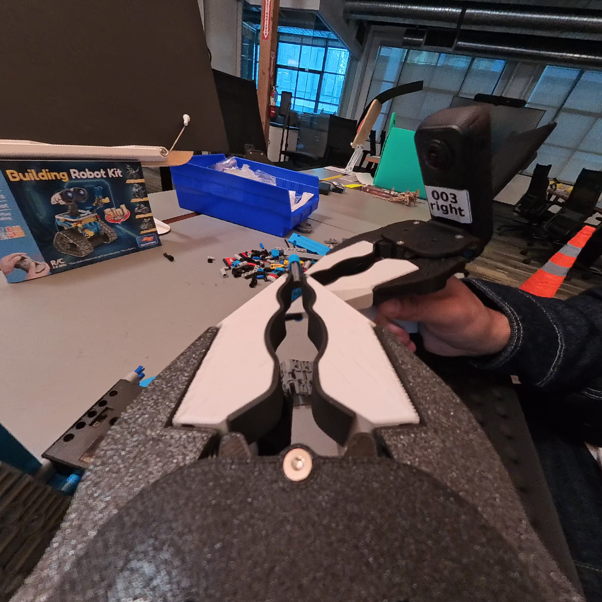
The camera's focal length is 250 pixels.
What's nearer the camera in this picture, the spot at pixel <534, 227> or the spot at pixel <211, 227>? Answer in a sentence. Between the spot at pixel <534, 227> and the spot at pixel <211, 227>, the one closer to the camera is the spot at pixel <211, 227>.
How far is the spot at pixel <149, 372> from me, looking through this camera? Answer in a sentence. The spot at pixel <149, 372> sits 233 mm from the camera.
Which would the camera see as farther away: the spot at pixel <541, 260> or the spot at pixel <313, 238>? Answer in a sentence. Measured from the camera, the farther of the spot at pixel <541, 260> and the spot at pixel <313, 238> is the spot at pixel <541, 260>.
